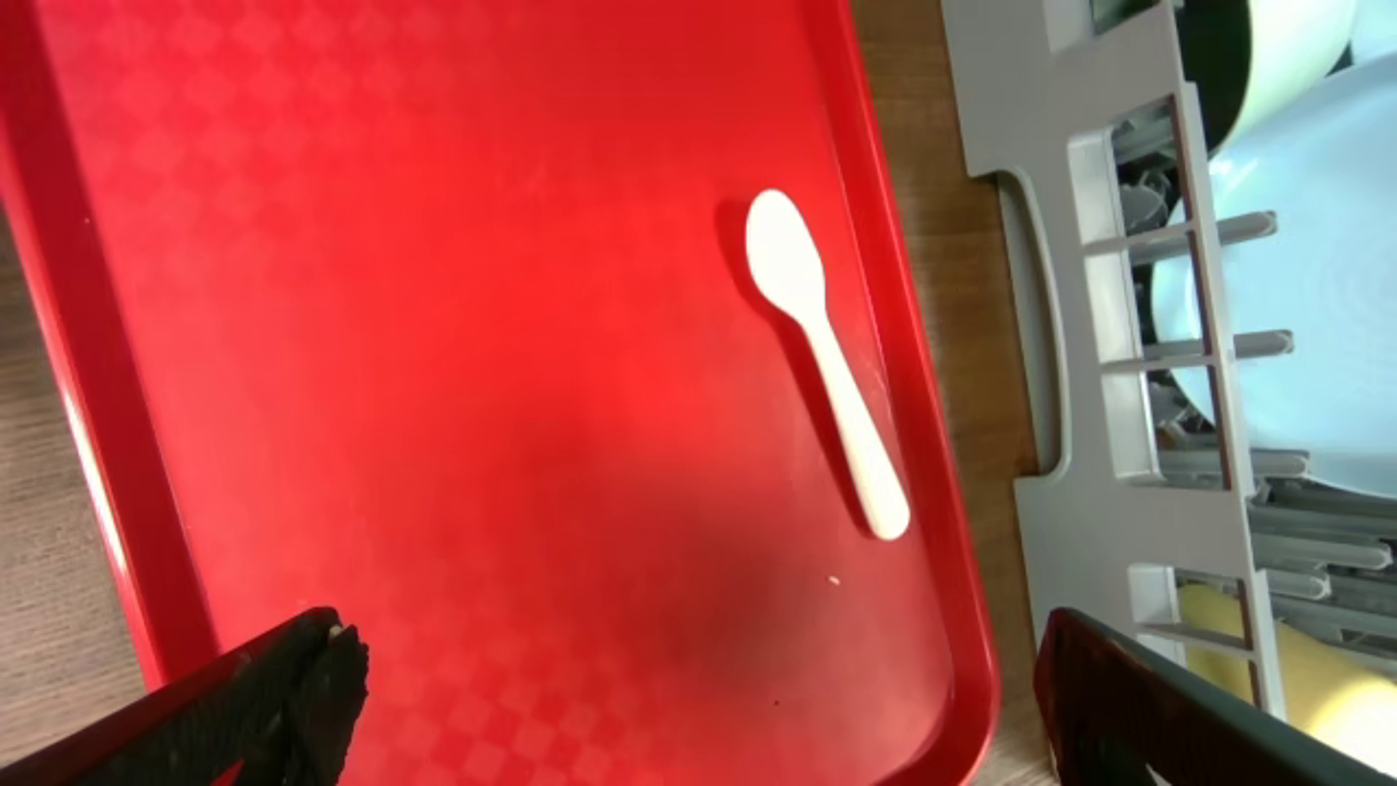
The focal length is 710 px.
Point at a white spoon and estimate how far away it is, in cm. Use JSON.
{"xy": [782, 258], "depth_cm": 29.4}
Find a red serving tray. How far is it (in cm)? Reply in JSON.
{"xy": [448, 411], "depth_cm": 24.9}
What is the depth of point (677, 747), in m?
0.276
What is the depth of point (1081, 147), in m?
0.299
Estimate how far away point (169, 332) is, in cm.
21.7
